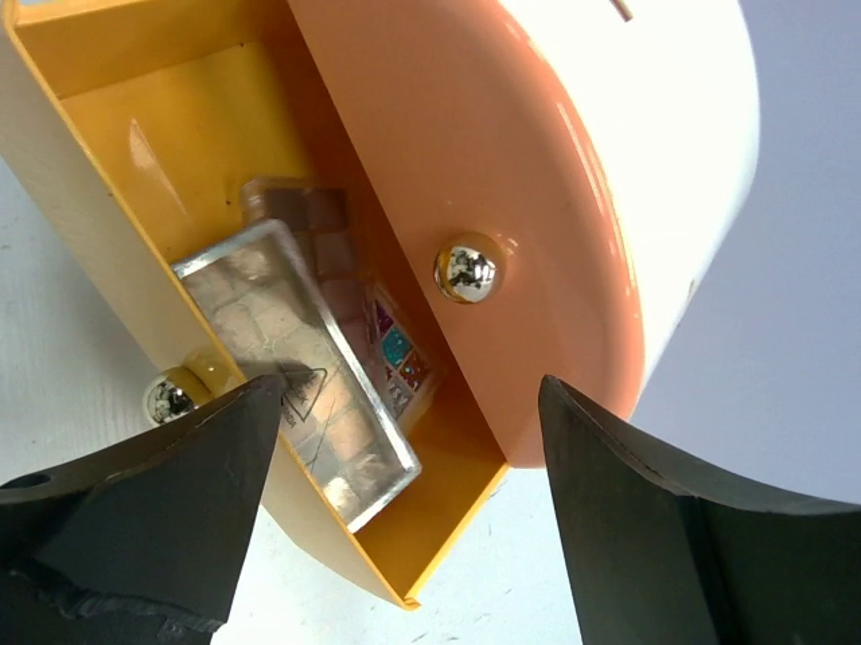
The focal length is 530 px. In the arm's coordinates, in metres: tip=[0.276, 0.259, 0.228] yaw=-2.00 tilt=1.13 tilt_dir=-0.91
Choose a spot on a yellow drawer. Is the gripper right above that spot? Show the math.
Yellow drawer: at (144, 108)
Going straight down, the gripper lands at: (163, 369)
Offset right in the image ≈ -0.043 m
Offset up in the image ≈ 0.104 m
Image right, in the arm's axes = (cos(yaw), sin(yaw)) = (cos(-2.00), sin(-2.00)) = (-0.416, -0.909)
Image up, in the arm's axes = (-sin(yaw), cos(yaw)) = (0.909, -0.416)
Move = offset right × image right + offset up × image up = -0.043 × (-0.416, -0.909) + 0.104 × (0.909, -0.416) = (0.112, -0.004) m
Goal = tip + move = (0.276, 0.259) + (0.112, -0.004) = (0.388, 0.255) m
Distance to move = √(0.112² + (-0.004)²) = 0.112 m
Lined up (within 0.02 m)? 0.112 ≥ 0.02, so no
